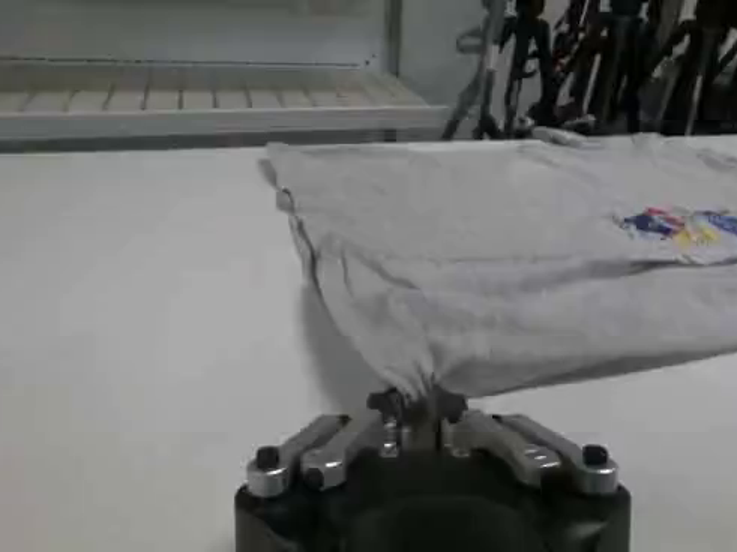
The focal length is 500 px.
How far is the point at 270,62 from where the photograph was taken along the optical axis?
3.869 ft

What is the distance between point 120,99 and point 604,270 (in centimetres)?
84.9

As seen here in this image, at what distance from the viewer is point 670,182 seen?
1.673 feet

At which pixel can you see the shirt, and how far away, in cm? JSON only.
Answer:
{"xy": [550, 284], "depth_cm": 32.2}

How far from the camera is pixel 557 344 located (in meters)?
0.27

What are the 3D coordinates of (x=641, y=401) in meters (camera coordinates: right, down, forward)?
(0.137, 0.063, 0.241)

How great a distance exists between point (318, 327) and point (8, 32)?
1113 mm

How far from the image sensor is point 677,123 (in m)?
1.29

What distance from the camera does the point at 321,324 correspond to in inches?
11.06

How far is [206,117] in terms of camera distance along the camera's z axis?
0.84 m

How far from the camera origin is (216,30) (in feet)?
3.64

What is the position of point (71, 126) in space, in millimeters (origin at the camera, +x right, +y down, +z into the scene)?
(-464, -233, 788)

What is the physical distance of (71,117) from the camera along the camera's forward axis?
78.2 cm

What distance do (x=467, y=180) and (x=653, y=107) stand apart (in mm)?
1274

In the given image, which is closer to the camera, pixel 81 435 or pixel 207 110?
pixel 81 435

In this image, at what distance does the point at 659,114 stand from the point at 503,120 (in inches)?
22.98

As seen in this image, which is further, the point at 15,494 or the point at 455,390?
the point at 455,390

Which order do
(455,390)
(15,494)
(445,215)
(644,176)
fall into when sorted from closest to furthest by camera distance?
(15,494)
(455,390)
(445,215)
(644,176)
